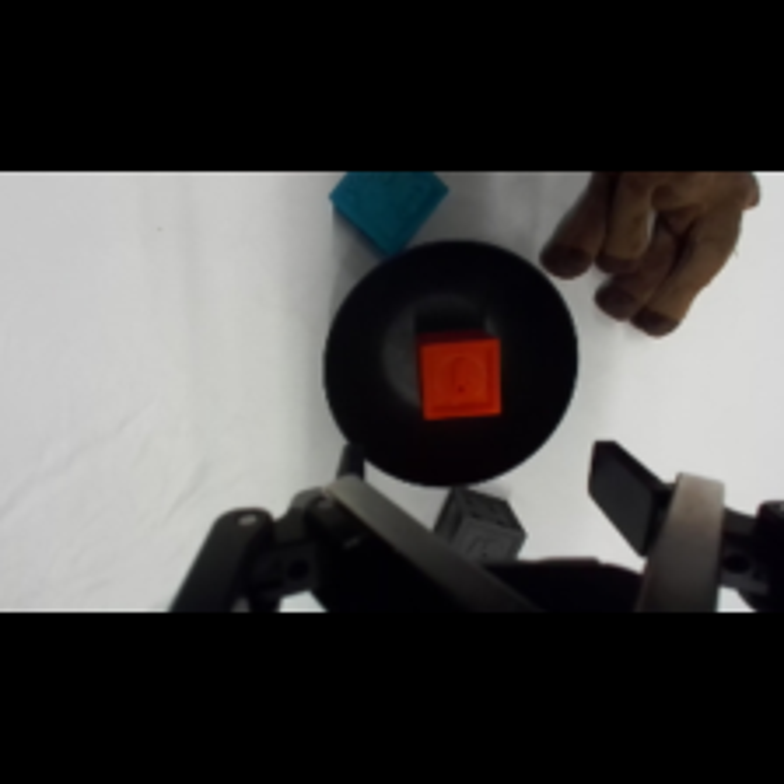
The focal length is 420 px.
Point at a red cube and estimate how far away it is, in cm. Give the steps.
Pixel: (460, 379)
Edges: (458, 336), (462, 416)
Size in the image = √((462 − 458)² + (416 − 336)²) = 80 px
Actual size ≈ 5.9 cm
Depth = focal length × actual size / size in the image = 420 × 5.9 / 80 = 31.0 cm
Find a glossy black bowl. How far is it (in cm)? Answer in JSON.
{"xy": [358, 390], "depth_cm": 33.2}
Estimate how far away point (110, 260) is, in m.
0.32
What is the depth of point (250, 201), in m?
0.31
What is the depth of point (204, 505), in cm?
37.4
